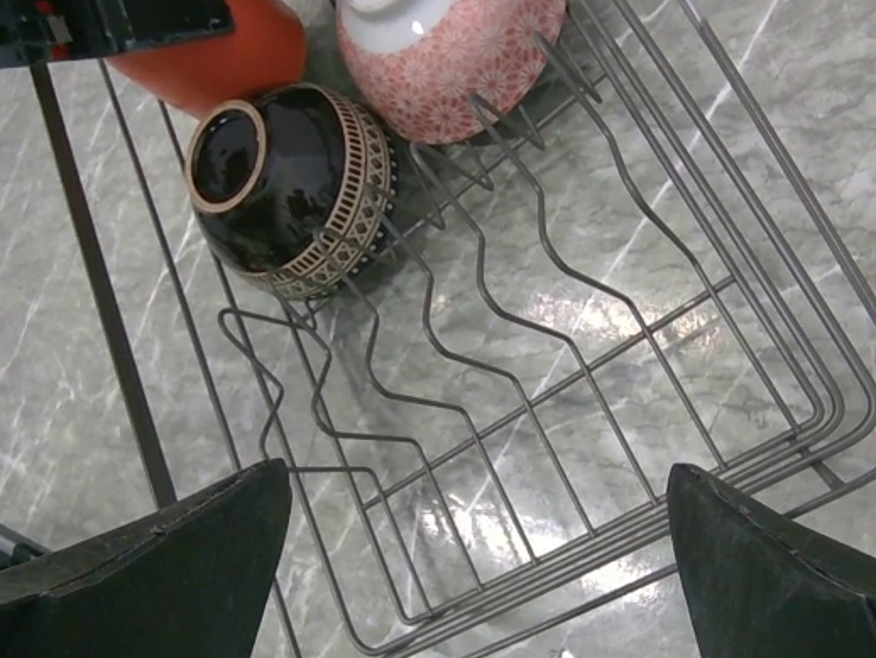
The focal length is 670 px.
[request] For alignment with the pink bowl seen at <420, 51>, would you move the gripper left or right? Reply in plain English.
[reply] With respect to the fingers, the pink bowl seen at <420, 51> is located on the left.
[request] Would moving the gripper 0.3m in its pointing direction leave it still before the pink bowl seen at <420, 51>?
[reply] no
